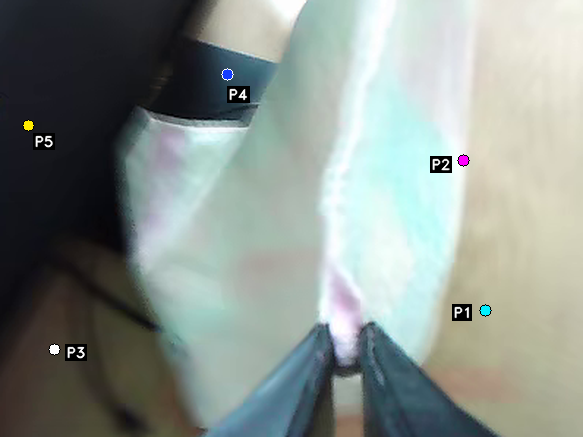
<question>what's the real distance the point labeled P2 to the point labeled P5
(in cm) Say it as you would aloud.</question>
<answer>Twenty-seven centimetres</answer>
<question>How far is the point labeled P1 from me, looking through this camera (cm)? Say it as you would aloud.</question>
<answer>Forty centimetres</answer>
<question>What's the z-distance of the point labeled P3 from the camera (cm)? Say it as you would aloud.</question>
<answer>Forty-nine centimetres</answer>
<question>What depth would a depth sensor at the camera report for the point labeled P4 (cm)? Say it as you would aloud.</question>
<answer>Fifty-two centimetres</answer>
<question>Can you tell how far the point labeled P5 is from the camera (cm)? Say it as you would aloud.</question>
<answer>Thirty-six centimetres</answer>
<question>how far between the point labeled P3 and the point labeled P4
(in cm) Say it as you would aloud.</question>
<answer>Twenty-four centimetres</answer>
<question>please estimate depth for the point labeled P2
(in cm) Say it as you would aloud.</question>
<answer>Forty-four centimetres</answer>
